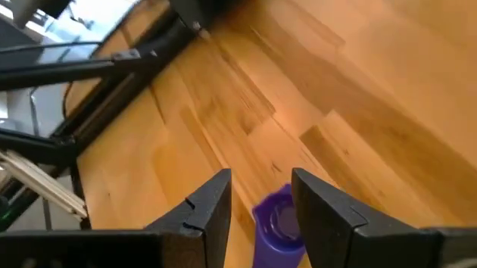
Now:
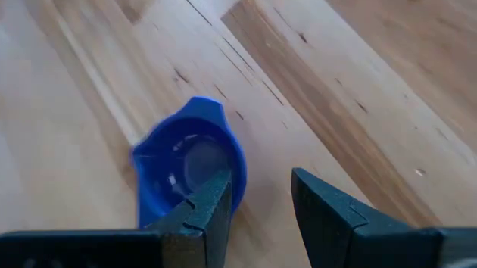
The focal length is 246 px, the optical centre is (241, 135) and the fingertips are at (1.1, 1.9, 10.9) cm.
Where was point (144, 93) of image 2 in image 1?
[255, 177]
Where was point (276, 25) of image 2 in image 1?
[332, 146]
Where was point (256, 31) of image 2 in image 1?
[320, 147]
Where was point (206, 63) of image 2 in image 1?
[291, 162]
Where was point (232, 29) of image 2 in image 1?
[306, 144]
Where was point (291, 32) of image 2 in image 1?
[340, 151]
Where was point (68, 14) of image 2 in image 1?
[207, 125]
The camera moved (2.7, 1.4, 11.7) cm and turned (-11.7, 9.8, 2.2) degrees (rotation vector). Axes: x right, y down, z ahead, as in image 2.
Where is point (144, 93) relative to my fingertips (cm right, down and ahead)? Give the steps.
Match in image 1: (255, 177)
Lens distortion: small
With the camera's turn undone = (255, 177) rotated by (11.7, -9.8, -2.2) degrees = (213, 127)
Shift in x = 213 − 144 = 69 px
Pixels from centre = 213 − 241 = -28 px
Depth = (focal length × move right − pixels from centre × move ahead) ÷ shift = (246 × 2.7 − (-28) × 11.7) ÷ 69 = (664.2 − (-327.6)) ÷ 69 = 991.8 ÷ 69 = 14.4 cm
Right of the camera = (x − centre x) × depth ÷ focal length = (144 − 241) × 14.4 ÷ 246 = -5.7 cm
Down from the camera = (y − centre y) × depth ÷ focal length = (93 − 135) × 14.4 ÷ 246 = -2.5 cm
From the fingertips = (right, down, depth) − fingertips = (-5.7, -2.5, 14.4) − (1.1, 1.9, 10.9) = (-6.8, -4.4, 3.5) cm
Is that point where the fingertips would close? no
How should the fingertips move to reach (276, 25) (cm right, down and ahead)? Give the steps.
Match in image 1: (332, 146)
Lens distortion: small
With the camera's turn undone = (332, 146) rotated by (11.7, -9.8, -2.2) degrees = (287, 93)
Shift in y = 93 − 25 = 68 px
Pixels from centre = 93 − 135 = -42 px
Depth = (focal length × move down − pixels from centre × move ahead) ÷ shift = (246 × 1.4 − (-42) × 11.7) ÷ 68 = (344.4 − (-491.4)) ÷ 68 = 835.8 ÷ 68 = 12.3 cm
Right of the camera = (x − centre x) × depth ÷ focal length = (276 − 241) × 12.3 ÷ 246 = 1.8 cm
Down from the camera = (y − centre y) × depth ÷ focal length = (25 − 135) × 12.3 ÷ 246 = -5.5 cm
From the fingertips = (right, down, depth) − fingertips = (1.8, -5.5, 12.3) − (1.1, 1.9, 10.9) = (0.7, -7.4, 1.4) cm
Is that point where the fingertips would close? no
